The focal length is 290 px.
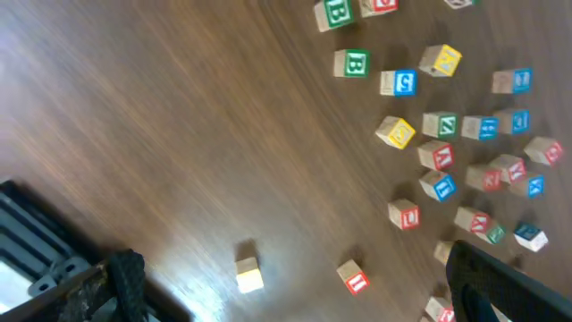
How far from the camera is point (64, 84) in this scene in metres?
0.30

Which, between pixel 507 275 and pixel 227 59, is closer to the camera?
pixel 507 275

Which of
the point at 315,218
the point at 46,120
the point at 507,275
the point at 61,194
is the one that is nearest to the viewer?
the point at 507,275

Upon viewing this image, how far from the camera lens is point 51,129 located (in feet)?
0.99

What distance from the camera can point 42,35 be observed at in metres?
0.28

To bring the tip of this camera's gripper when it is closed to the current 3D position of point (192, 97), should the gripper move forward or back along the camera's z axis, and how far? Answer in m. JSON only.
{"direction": "forward", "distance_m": 0.234}

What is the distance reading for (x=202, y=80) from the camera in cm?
32.8

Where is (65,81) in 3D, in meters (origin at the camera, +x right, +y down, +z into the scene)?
(-0.228, -0.082, 0.295)

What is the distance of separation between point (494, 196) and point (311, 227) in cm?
32.5

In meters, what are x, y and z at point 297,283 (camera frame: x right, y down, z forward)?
(0.015, 0.182, 0.432)

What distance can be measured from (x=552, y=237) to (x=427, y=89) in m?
0.42

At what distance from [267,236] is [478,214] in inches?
12.95

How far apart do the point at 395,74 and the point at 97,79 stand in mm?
335

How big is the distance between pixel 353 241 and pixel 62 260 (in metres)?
0.37

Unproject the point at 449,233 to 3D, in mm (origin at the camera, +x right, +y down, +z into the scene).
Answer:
(270, 118, 480)

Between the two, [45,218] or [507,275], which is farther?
[45,218]

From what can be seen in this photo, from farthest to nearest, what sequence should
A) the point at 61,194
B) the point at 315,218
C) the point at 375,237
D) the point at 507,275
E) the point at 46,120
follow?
the point at 375,237 > the point at 315,218 > the point at 61,194 > the point at 46,120 > the point at 507,275

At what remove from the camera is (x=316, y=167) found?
0.39 meters

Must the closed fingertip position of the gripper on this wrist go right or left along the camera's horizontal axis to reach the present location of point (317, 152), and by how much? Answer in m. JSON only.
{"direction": "right", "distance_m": 0.042}

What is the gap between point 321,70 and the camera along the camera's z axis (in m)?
0.36

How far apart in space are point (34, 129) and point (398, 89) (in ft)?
1.34

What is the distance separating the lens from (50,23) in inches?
11.03

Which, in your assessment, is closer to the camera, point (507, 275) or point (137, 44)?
point (507, 275)

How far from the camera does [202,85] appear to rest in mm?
329

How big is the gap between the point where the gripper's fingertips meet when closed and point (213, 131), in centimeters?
27.3

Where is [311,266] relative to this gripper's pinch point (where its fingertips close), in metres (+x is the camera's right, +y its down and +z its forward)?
(0.037, 0.120, 0.334)

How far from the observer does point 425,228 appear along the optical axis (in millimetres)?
465
